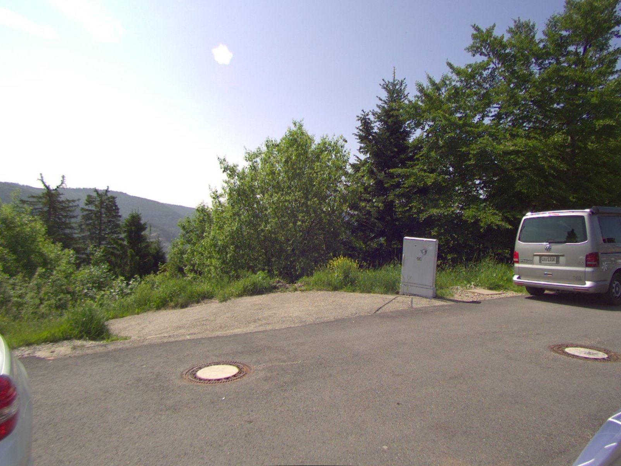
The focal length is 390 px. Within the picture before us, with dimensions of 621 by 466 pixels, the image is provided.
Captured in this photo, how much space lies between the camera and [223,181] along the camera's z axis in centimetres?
1532

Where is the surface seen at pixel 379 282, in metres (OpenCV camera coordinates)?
(1.70, 1.18, 9.58)

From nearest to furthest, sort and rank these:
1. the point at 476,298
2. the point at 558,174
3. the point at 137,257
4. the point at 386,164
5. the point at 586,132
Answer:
the point at 476,298 < the point at 586,132 < the point at 558,174 < the point at 386,164 < the point at 137,257

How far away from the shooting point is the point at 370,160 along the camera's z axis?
16702mm

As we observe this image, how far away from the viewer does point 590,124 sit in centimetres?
1196

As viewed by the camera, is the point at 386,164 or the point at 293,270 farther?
the point at 386,164

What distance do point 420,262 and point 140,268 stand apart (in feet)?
95.6

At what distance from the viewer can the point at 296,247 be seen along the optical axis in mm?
13707

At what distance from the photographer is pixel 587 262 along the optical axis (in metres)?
7.75

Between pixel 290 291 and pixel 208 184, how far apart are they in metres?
9.10

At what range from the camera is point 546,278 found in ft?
27.4

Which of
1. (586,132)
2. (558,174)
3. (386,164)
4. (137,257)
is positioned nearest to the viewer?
(586,132)

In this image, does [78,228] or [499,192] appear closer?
[499,192]

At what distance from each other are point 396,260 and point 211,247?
24.2 ft

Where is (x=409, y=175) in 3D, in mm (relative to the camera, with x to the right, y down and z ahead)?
(3845, -2158, 14920)

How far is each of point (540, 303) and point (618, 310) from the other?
4.19 ft

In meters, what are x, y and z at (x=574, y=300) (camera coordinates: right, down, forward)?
(5.68, 1.41, 8.31)

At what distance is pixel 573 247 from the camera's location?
7.99m

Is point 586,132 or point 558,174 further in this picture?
point 558,174

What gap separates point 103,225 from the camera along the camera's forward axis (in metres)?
56.0

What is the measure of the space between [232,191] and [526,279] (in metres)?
10.1

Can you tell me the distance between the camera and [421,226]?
16397 millimetres

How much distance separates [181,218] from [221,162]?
48.9 feet
